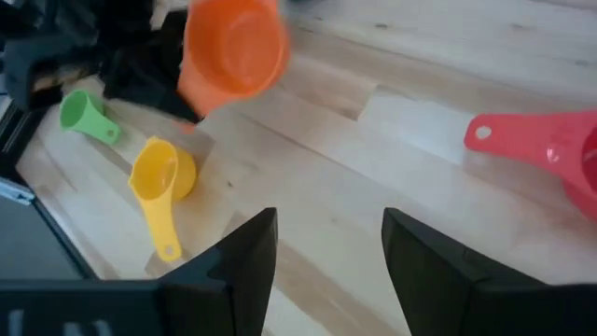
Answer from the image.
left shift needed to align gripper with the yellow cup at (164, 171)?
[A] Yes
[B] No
A
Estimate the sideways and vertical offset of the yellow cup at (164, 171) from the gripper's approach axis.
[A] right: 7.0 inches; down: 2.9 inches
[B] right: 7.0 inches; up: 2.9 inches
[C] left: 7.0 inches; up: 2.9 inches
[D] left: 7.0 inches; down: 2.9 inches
D
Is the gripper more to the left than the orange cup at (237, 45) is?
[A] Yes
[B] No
B
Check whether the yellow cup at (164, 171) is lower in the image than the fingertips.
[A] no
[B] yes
A
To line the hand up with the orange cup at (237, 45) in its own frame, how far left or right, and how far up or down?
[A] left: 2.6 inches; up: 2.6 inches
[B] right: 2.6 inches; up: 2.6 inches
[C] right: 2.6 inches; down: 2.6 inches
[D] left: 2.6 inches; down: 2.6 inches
A
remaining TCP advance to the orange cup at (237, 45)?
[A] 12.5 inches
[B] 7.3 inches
B
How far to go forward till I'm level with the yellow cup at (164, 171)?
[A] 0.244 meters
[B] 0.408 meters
A
